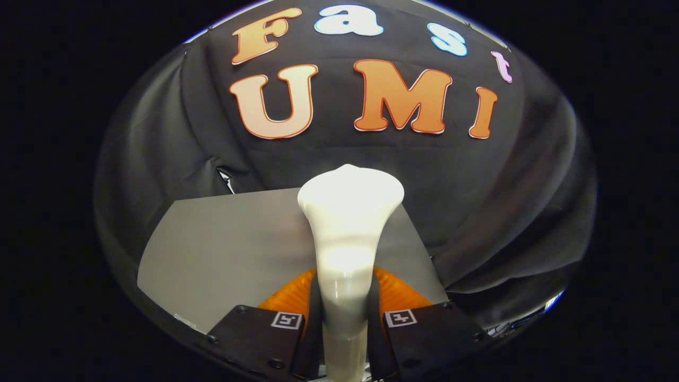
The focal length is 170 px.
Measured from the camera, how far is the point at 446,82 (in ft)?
1.372

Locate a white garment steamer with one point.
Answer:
(347,239)

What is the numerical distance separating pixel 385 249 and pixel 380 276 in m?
0.064

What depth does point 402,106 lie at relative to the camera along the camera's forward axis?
52.1cm

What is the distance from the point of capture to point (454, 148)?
24.08 inches

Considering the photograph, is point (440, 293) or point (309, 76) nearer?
point (440, 293)

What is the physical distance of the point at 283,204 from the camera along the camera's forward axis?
256 mm

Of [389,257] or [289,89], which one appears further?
[289,89]

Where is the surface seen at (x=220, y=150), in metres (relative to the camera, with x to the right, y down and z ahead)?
(-0.565, -0.228, 0.599)

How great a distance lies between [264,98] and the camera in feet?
1.628

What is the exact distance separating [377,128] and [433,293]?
614 millimetres

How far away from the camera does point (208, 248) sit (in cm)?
17.3

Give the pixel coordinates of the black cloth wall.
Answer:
(477, 212)

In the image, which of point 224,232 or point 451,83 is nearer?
point 224,232

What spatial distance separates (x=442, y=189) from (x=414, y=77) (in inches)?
24.22

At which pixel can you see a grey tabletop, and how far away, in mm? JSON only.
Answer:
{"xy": [223, 249], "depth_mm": 177}

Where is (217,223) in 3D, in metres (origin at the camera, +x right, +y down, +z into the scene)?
(-0.205, 0.055, 0.214)

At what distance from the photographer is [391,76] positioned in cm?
44.1

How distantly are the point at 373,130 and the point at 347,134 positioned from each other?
0.326 ft

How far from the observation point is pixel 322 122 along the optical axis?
58.9cm
